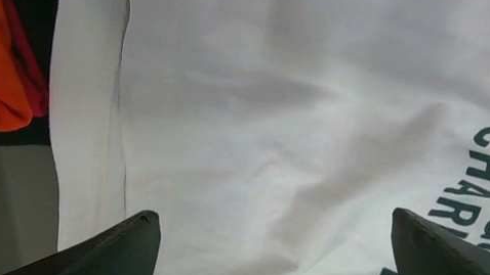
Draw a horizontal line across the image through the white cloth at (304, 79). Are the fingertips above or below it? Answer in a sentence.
The fingertips appear below the white cloth at (304, 79) in the image.

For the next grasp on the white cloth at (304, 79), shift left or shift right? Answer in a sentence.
To grasp the white cloth, the jaws have to slide right.

